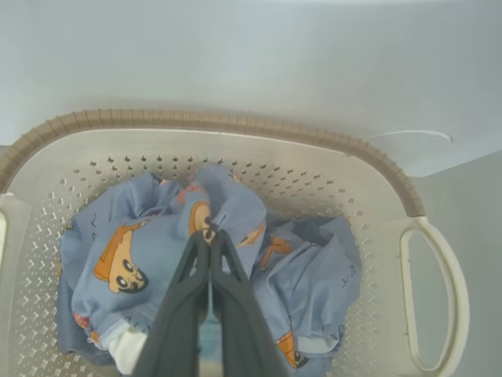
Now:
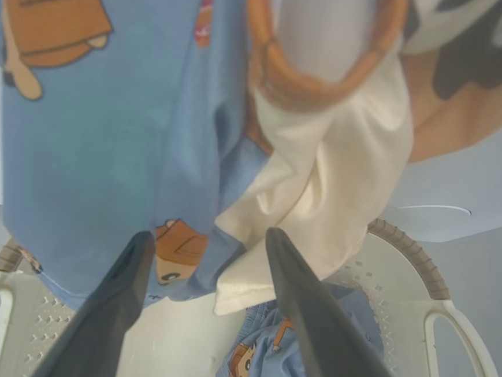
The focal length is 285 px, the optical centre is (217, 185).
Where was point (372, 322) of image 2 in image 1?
[352, 244]
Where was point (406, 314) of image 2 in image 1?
[384, 234]
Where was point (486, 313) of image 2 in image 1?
[458, 243]
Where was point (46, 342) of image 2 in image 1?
[43, 267]
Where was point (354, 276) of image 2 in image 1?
[337, 204]
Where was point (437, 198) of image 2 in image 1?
[420, 124]
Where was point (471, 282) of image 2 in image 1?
[447, 215]
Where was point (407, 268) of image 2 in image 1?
[387, 190]
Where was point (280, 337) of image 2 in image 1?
[266, 258]
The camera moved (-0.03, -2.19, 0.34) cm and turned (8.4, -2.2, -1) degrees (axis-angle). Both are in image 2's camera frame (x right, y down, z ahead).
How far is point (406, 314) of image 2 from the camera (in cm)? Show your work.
Same point in image 1: (384, 234)
Lens distortion: small
With the camera's turn undone = (384, 234) rotated by (-8.4, 2.2, 1) degrees = (405, 283)
Parallax in y = 283 − 314 = -31 px
Pixels from centre = 283 − 185 = 98 px
Depth = (focal length × move down − pixels from centre × move ahead) ÷ parallax = (285 × (-2.19) − 98 × 0.34) ÷ (-31) = (-624.15 − 33.32) ÷ (-31) = -657.47 ÷ (-31) = 21.2 cm
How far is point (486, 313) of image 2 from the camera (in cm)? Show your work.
Same point in image 1: (458, 243)
Lens distortion: too large to triangulate
Estimated depth ≈ 31.9 cm
